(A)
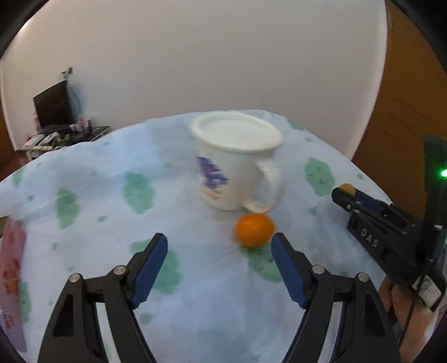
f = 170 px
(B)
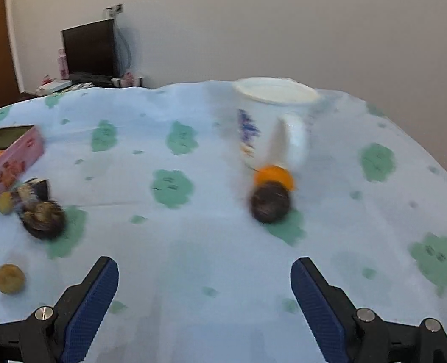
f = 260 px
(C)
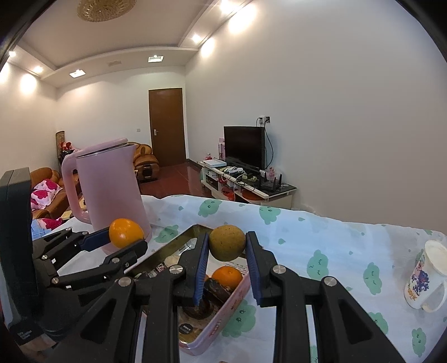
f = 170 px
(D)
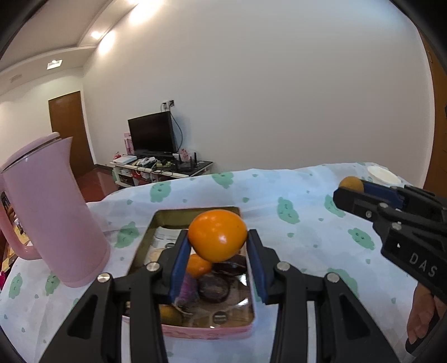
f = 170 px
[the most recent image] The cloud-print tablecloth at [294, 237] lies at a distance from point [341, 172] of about 247 millimetres.
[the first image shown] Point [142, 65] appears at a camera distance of 854 millimetres.
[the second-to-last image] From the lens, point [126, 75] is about 3029 millimetres away.
